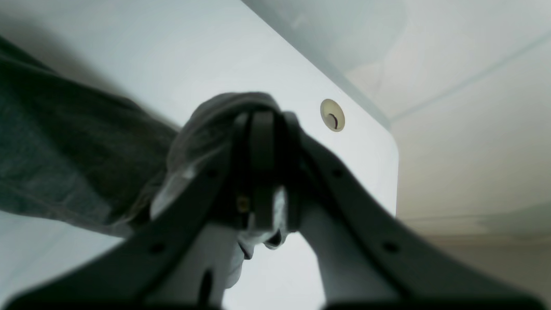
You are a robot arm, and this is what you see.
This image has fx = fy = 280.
Which lies at a shorter distance from the camera: the spot at <336, 21> or the spot at <53, 4>? Format: JSON
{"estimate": "spot at <53, 4>"}
Seen from the camera, which is farther off, the spot at <440, 119> or the spot at <391, 21>? Format: JSON
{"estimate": "spot at <440, 119>"}
From this vantage point, how far off is the spot at <442, 90> (metres)? Format: JSON
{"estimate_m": 0.621}
0.6 m: is the spot at <474, 219> farther than that from the camera? Format: JSON
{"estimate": true}
Say the depth of the spot at <512, 250>. Measure in metres. Format: JSON
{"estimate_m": 1.158}
